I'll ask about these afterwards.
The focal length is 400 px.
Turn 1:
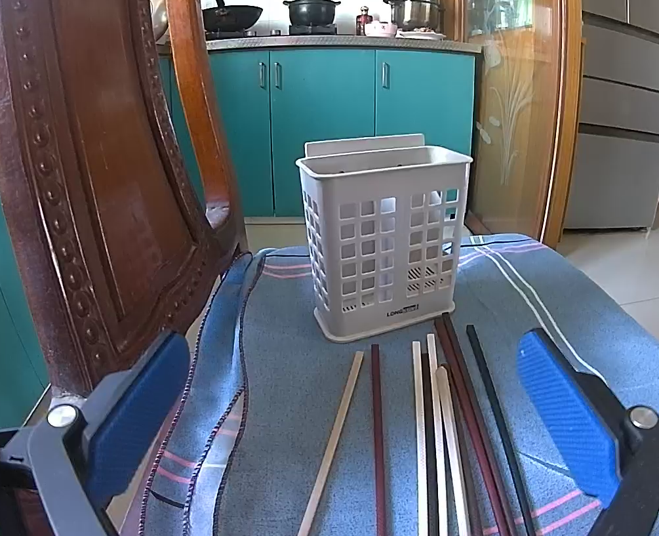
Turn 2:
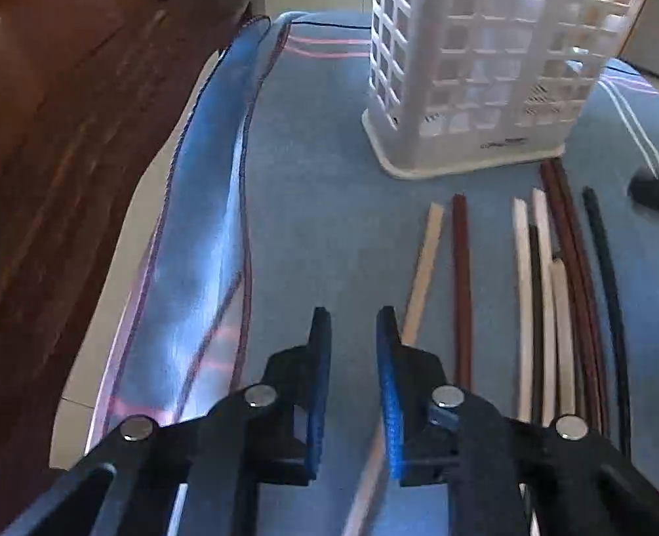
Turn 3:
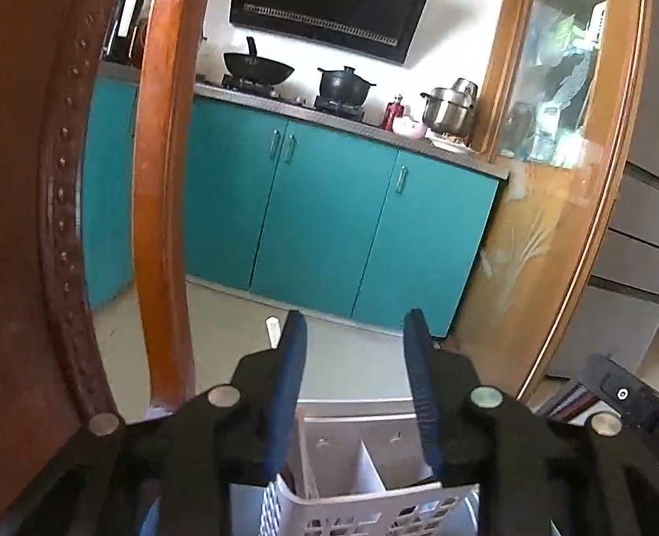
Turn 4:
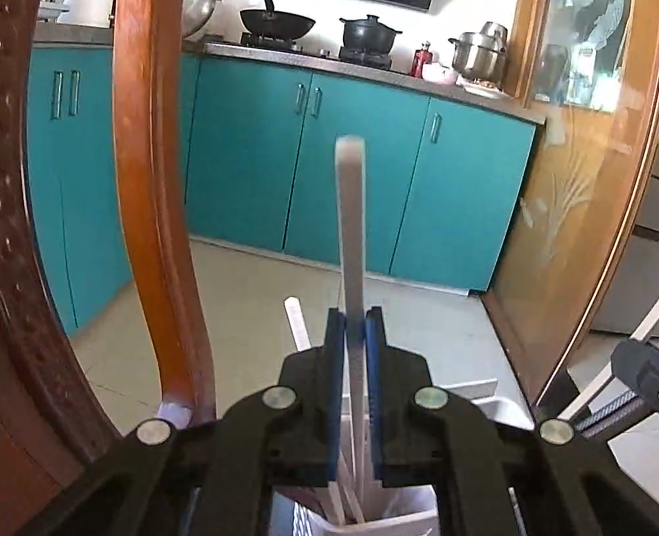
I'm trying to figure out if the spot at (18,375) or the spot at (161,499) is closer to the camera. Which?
The spot at (161,499).
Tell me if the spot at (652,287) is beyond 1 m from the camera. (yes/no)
yes
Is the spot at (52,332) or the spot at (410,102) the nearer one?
The closer one is the spot at (52,332).
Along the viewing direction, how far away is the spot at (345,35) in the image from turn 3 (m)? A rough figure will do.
That's 1.62 m.
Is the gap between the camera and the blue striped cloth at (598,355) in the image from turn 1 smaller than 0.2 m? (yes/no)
no
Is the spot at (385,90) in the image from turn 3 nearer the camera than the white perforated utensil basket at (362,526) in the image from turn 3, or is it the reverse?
The white perforated utensil basket at (362,526) in the image from turn 3.
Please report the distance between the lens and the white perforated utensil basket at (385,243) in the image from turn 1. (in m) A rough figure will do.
0.34 m.
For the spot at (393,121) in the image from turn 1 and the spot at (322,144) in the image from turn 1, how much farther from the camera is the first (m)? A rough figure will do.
Roughly 1.18 m farther from the camera.
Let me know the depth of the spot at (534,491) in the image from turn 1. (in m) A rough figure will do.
It's 0.21 m away.
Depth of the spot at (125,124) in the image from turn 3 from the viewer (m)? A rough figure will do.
The camera is 0.98 m from the spot at (125,124) in the image from turn 3.
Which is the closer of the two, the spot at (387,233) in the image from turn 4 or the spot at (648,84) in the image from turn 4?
The spot at (648,84) in the image from turn 4 is nearer.
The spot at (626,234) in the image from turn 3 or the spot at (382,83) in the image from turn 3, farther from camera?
The farther one is the spot at (382,83) in the image from turn 3.
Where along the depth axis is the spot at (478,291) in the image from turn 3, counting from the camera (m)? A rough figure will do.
It's about 1.52 m away.
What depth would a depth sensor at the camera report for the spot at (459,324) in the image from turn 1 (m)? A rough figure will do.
Its depth is about 0.38 m.
